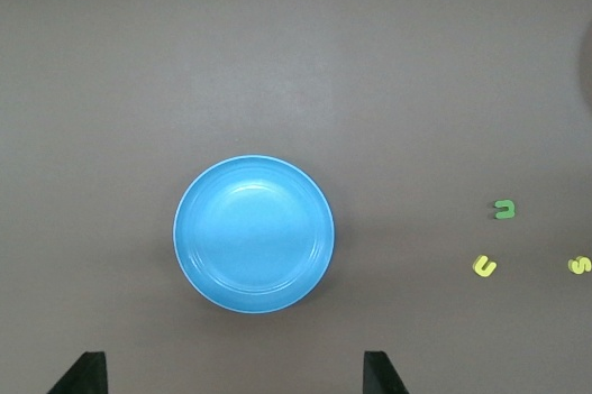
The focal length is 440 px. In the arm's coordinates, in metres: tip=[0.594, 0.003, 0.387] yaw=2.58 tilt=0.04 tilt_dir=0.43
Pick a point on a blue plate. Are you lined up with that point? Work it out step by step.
Blue plate: at (254, 234)
Going straight down, the gripper lands at: (263, 208)
Offset right in the image ≈ -0.012 m
Offset up in the image ≈ -0.034 m
Image right, in the arm's axes = (cos(yaw), sin(yaw)) = (cos(2.58), sin(2.58)) = (-0.846, 0.533)
Image up, in the arm's axes = (-sin(yaw), cos(yaw)) = (-0.533, -0.846)
Move = offset right × image right + offset up × image up = -0.012 × (-0.846, 0.533) + (-0.034) × (-0.533, -0.846) = (0.028, 0.022) m
Goal = tip + move = (0.594, 0.003) + (0.028, 0.022) = (0.622, 0.025) m
Length of the move = √(0.028² + 0.022²) = 0.036 m
Lined up (within 0.02 m)? 0.036 ≥ 0.02, so no
